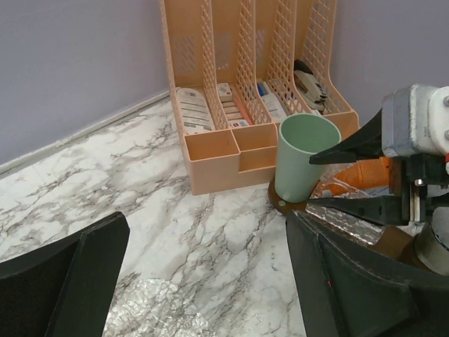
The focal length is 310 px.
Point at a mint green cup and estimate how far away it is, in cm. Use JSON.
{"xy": [306, 134], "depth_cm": 47.5}
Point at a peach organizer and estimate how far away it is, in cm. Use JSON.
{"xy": [239, 38], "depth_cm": 65.5}
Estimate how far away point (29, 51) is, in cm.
51.2
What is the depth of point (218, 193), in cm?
55.0
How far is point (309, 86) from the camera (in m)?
0.669
